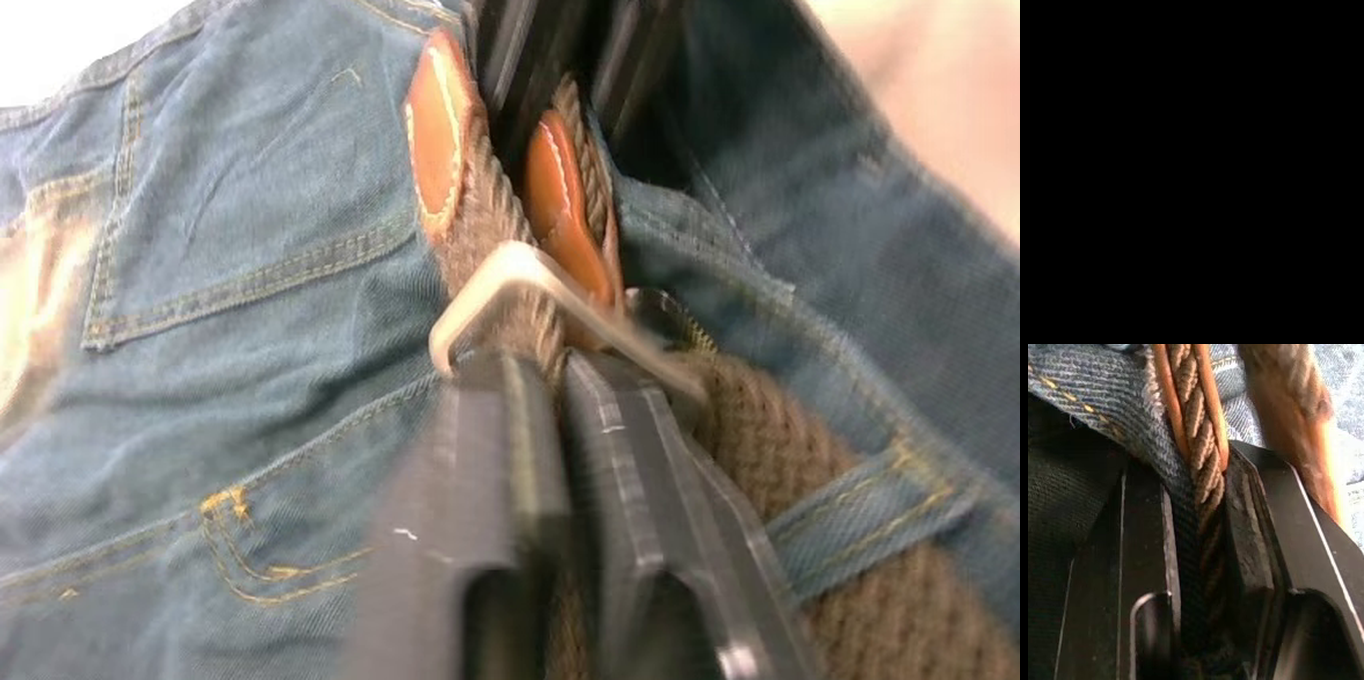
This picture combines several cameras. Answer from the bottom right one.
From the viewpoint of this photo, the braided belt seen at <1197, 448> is 72 millimeters away.
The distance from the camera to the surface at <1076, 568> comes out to 64 millimeters.
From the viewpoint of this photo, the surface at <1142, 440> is 76 millimeters away.
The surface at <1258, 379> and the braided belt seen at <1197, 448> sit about 19 millimeters from each other.
